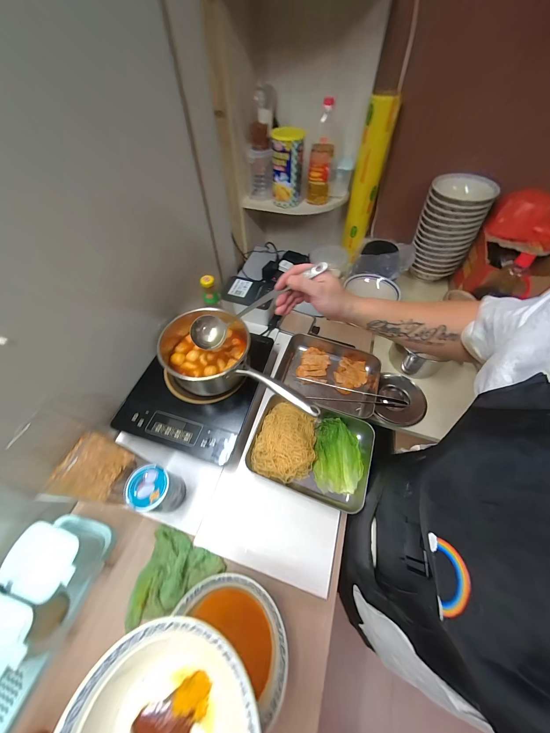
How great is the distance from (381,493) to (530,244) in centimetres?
96.3

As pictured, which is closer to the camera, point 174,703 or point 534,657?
point 534,657

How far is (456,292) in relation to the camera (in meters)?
0.74

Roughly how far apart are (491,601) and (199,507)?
1.571 ft

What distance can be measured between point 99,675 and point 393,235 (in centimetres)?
140.9

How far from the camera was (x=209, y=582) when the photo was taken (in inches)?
15.93

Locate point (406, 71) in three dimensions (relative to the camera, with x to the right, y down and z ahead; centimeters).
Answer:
(33.9, -75.9, 63.7)

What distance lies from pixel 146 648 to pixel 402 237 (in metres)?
1.41

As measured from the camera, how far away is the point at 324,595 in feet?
1.46

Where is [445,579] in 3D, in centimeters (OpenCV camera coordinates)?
(16.4, 20.5, 23.7)

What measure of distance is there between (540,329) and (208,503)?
0.59 meters

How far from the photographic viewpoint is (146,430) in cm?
53.8

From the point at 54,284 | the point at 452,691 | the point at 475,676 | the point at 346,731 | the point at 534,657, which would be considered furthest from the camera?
the point at 346,731

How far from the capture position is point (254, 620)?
41.1cm

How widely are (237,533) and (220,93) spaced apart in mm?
1117

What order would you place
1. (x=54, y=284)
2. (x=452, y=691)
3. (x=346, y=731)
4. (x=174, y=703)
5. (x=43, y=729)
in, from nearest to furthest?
(x=174, y=703) → (x=452, y=691) → (x=43, y=729) → (x=54, y=284) → (x=346, y=731)

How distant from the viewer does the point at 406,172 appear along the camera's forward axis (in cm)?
76.3

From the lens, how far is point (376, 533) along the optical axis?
392mm

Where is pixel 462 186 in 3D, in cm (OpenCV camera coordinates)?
(61.6, -59.1, 81.4)

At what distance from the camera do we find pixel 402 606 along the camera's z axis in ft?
1.07

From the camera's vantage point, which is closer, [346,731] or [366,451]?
[366,451]

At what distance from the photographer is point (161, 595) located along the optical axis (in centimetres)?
41.3
